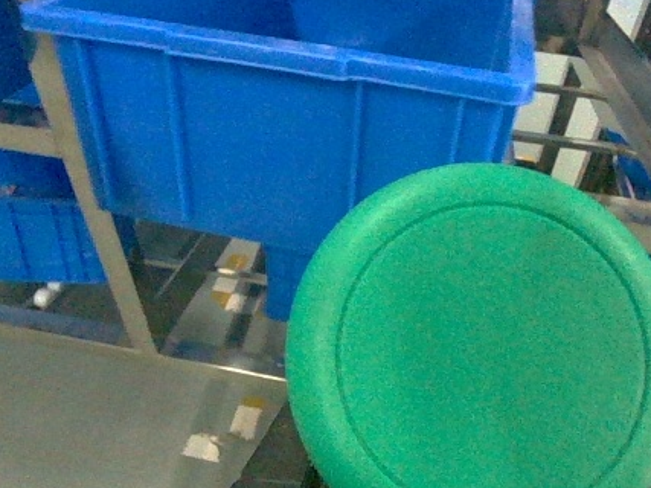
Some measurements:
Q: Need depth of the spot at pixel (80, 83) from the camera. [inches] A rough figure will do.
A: 18 inches
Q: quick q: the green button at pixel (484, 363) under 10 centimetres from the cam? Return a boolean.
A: True
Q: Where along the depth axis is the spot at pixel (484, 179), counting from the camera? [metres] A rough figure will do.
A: 0.06 metres
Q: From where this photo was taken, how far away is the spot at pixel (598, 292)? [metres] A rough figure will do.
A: 0.06 metres
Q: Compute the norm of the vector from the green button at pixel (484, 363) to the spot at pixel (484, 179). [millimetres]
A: 20 millimetres
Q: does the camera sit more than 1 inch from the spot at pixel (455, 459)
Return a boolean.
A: True
